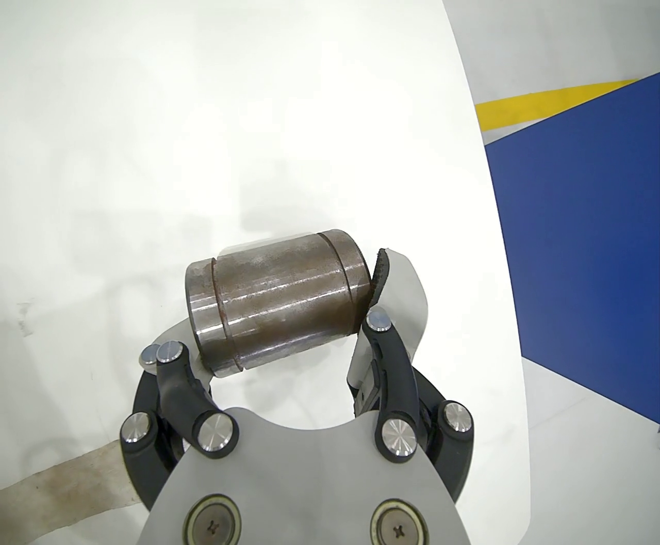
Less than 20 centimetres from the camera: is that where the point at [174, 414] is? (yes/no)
Yes.
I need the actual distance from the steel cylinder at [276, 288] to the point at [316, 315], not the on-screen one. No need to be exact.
~2 centimetres.
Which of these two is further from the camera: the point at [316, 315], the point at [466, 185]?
The point at [466, 185].
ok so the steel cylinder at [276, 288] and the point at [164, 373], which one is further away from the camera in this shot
The steel cylinder at [276, 288].
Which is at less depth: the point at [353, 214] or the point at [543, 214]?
The point at [353, 214].
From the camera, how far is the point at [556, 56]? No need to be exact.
~84 centimetres.
